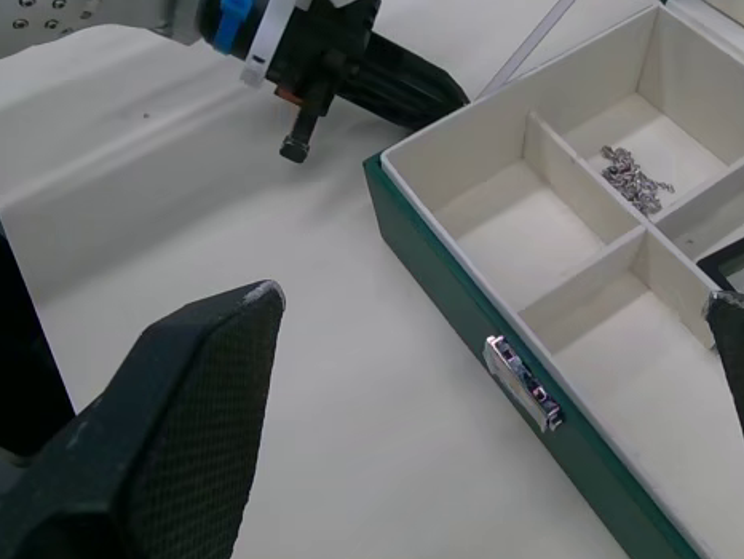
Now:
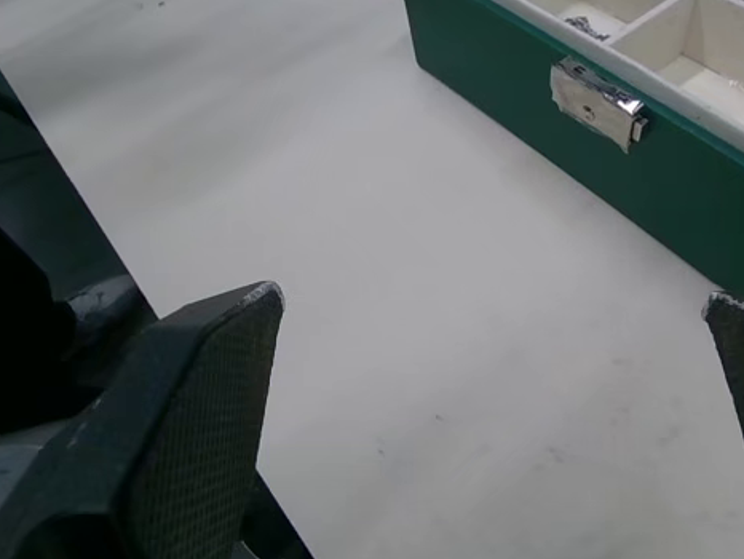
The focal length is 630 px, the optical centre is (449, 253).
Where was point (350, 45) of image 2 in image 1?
[320, 201]
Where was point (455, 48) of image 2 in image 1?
[412, 254]
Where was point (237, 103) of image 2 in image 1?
[205, 255]
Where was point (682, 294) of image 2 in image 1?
[584, 545]
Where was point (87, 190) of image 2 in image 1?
[54, 339]
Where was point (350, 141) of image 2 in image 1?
[307, 320]
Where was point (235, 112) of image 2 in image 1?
[203, 266]
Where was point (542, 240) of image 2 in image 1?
[468, 465]
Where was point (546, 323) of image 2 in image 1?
[459, 558]
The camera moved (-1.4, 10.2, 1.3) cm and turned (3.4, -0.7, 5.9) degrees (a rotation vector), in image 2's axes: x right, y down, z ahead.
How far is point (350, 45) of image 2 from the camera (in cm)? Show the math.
Same point in image 1: (320, 201)
Lens distortion: small
Without the rotation = (320, 201) rotated by (-3.4, 0.7, -5.9) degrees = (326, 252)
Disparity in y = 252 - 45 = 207 px
Pixels from centre = 252 - 253 = -1 px
Depth = (focal length * move down - pixels from centre * move ahead) / disparity = (630 * 10.2 - (-1) * 1.3) / 207 = (6426 - (-1.3)) / 207 = 6427.3 / 207 = 31.0 cm
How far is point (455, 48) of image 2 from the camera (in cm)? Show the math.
Same point in image 1: (412, 254)
Lens distortion: small
Without the rotation = (412, 254) rotated by (-3.4, 0.7, -5.9) degrees = (422, 295)
Disparity in y = 295 - 48 = 247 px
Pixels from centre = 295 - 253 = 42 px
Depth = (focal length * move down - pixels from centre * move ahead) / disparity = (630 * 10.2 - 42 * 1.3) / 247 = (6426 - 54.6) / 247 = 6371.4 / 247 = 25.8 cm
